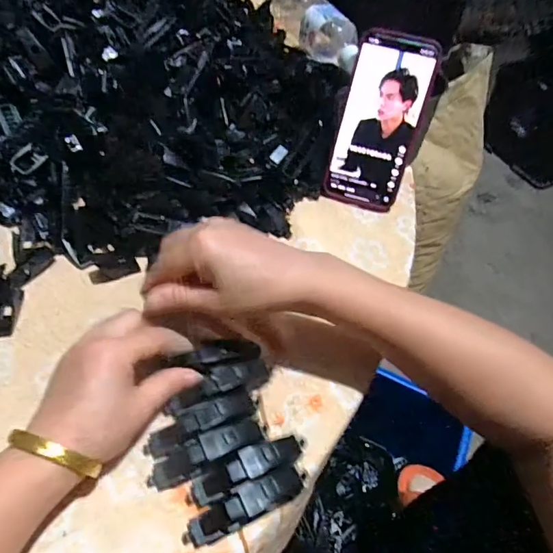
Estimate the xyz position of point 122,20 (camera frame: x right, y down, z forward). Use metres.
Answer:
(-0.179, -0.298, 0.529)

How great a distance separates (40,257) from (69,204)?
52 mm

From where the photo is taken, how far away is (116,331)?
31.2 cm

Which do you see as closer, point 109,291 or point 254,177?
point 109,291

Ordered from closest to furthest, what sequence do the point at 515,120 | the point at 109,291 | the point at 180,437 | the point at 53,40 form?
1. the point at 180,437
2. the point at 109,291
3. the point at 53,40
4. the point at 515,120

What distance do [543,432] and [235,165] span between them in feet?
1.080

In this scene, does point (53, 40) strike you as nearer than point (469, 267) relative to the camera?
Yes

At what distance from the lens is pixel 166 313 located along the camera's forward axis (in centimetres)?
31.6

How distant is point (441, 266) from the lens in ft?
4.745

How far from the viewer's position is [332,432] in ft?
1.072

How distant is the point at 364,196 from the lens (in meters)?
0.463

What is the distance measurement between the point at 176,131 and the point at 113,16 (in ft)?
0.638

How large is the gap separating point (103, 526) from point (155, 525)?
0.032m

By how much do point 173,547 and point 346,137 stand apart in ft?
1.228

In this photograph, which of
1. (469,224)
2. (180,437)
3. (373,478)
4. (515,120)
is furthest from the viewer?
(515,120)

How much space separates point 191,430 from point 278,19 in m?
0.648

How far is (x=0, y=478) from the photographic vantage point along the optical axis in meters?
0.241

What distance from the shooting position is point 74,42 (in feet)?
1.636

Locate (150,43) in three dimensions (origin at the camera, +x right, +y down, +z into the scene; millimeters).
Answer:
(-143, -265, 514)

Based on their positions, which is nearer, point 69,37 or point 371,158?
point 371,158

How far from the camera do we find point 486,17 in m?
1.736

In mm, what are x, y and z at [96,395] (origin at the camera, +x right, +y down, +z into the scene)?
(-109, 72, 275)

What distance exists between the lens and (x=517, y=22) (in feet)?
5.437
